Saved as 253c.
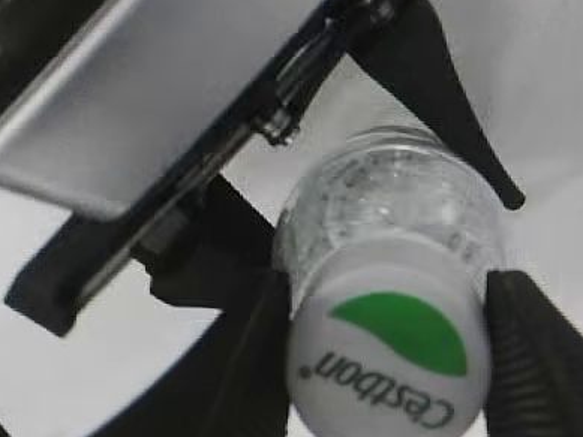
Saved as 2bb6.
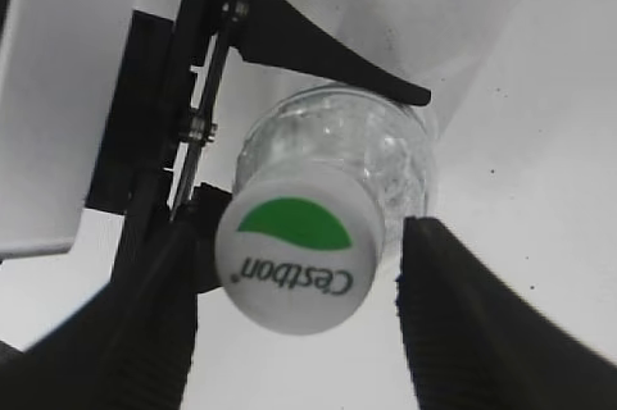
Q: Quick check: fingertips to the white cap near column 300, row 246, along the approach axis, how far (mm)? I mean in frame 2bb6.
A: 6 millimeters.
